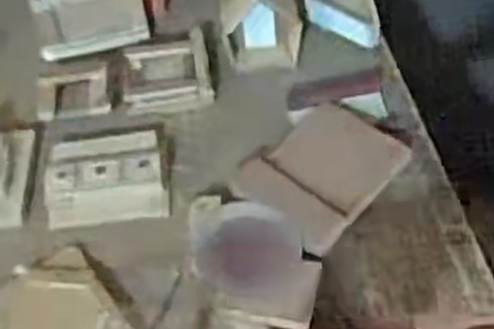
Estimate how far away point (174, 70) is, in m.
0.87
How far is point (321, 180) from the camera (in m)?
0.76
